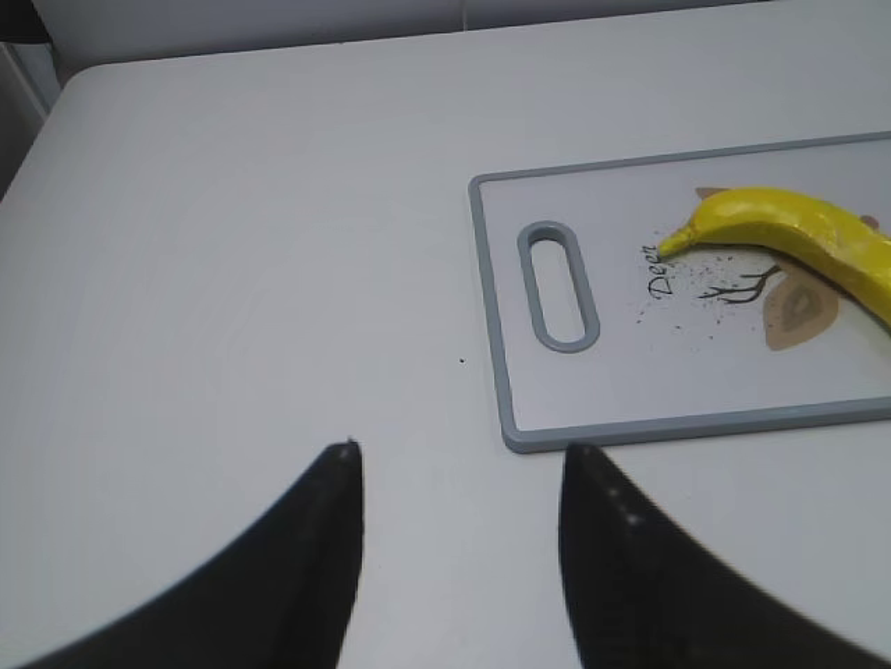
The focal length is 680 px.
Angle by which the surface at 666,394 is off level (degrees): 0
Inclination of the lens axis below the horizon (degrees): 53
